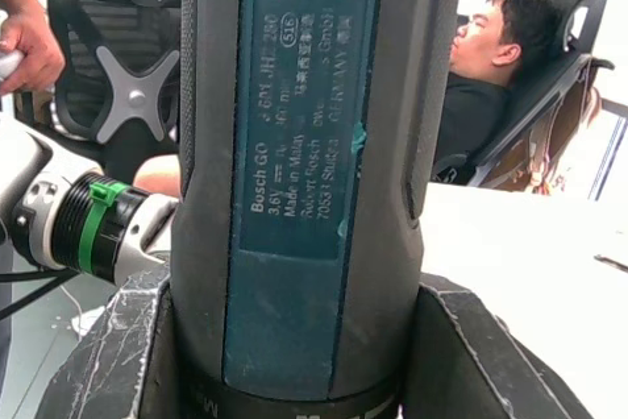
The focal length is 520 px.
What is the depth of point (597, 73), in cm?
112.8
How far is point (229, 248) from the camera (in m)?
0.07
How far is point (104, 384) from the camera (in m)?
0.06
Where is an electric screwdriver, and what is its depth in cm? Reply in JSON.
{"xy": [320, 12], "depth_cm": 5.8}
